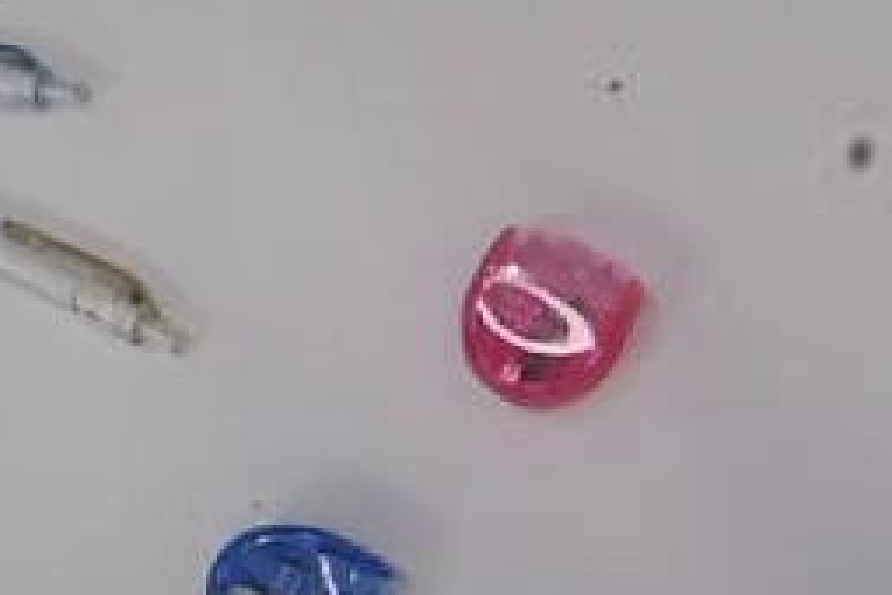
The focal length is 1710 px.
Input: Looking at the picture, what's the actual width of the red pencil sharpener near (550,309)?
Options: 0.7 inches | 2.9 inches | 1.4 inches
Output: 1.4 inches
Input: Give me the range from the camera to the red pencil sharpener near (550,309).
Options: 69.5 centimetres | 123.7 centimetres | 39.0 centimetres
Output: 39.0 centimetres
